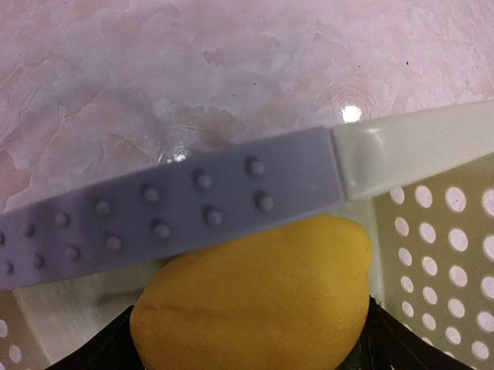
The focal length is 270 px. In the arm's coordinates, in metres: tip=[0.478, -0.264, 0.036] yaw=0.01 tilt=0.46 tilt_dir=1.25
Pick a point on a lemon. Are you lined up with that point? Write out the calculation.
Lemon: pixel (272, 300)
Going straight down, the gripper lands at: (251, 320)
Error right in the image ≈ 0.002 m
Error up in the image ≈ 0.020 m
Image right, in the arm's axes = (cos(yaw), sin(yaw)) = (cos(0.01), sin(0.01)) = (1.000, 0.010)
Image up, in the arm's axes = (-sin(yaw), cos(yaw)) = (-0.010, 1.000)
Move = error right × image right + error up × image up = 0.002 × (1.000, 0.010) + 0.020 × (-0.010, 1.000) = (0.002, 0.020) m
New position = tip + move = (0.478, -0.264) + (0.002, 0.020) = (0.480, -0.244) m
Length of the move = √(0.002² + 0.020²) = 0.02010 m
Lined up (within 0.02 m)? 0.02010 ≥ 0.02, so no
